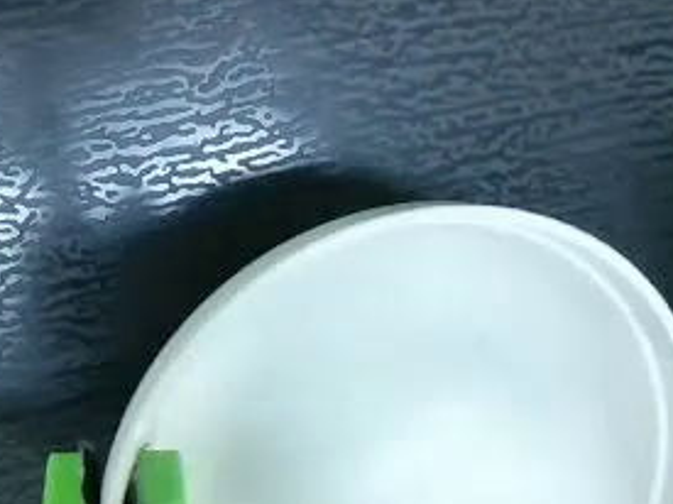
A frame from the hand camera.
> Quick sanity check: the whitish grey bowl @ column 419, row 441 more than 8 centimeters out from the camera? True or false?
True
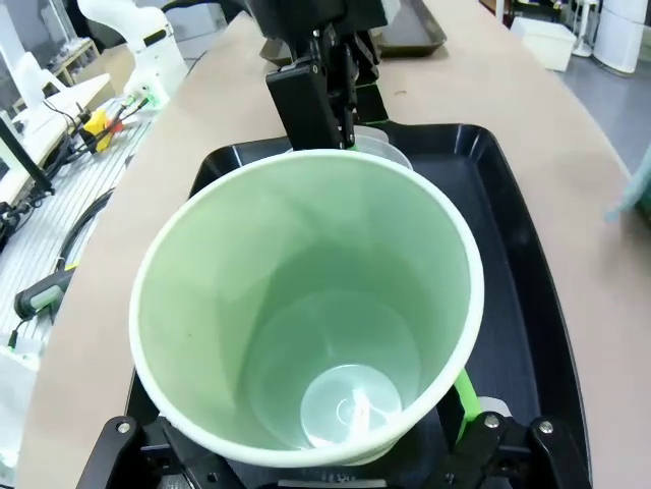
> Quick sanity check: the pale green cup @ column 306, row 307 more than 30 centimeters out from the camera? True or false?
False
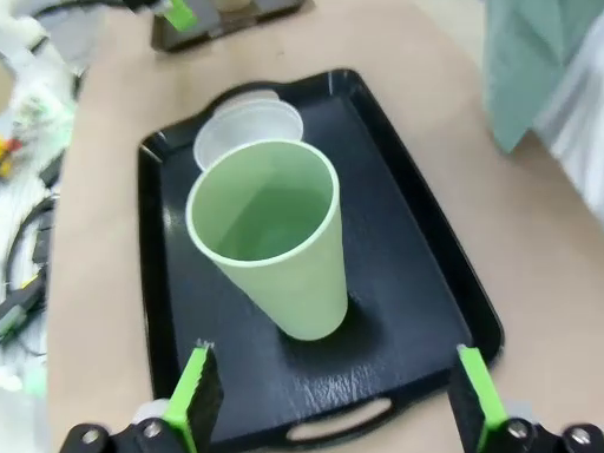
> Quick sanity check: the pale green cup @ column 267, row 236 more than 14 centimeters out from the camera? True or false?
True
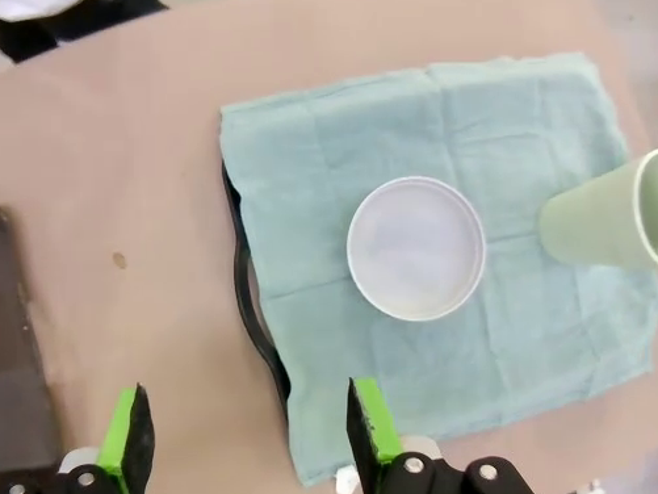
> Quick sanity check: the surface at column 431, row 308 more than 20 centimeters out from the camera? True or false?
True
